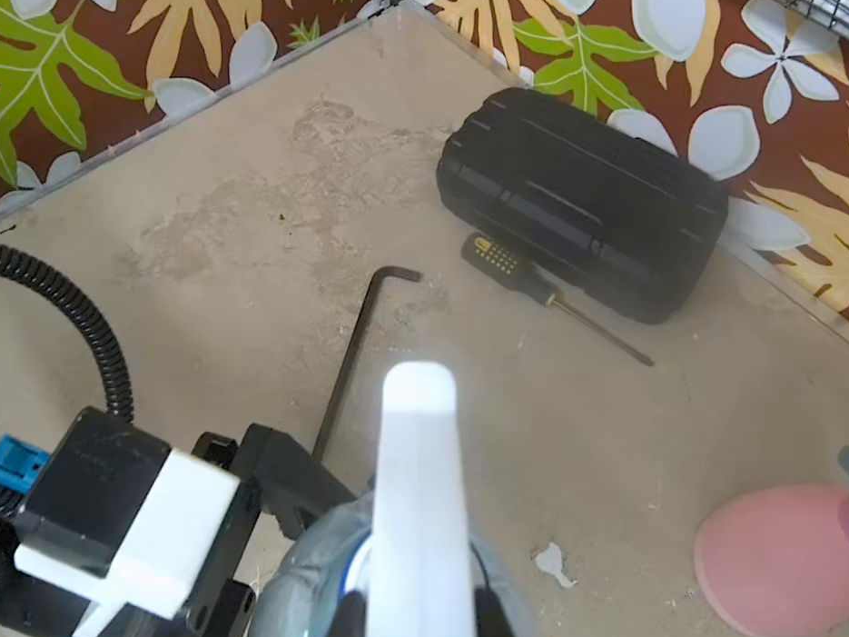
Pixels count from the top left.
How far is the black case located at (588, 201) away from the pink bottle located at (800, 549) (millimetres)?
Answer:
Somewhere around 284 millimetres.
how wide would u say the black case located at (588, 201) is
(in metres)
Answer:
Maybe 0.141 metres.
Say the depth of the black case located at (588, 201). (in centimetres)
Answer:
53.2 centimetres, roughly.
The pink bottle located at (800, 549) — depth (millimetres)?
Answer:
Its depth is about 349 millimetres.
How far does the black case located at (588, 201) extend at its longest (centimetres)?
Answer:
My estimate is 24.2 centimetres.
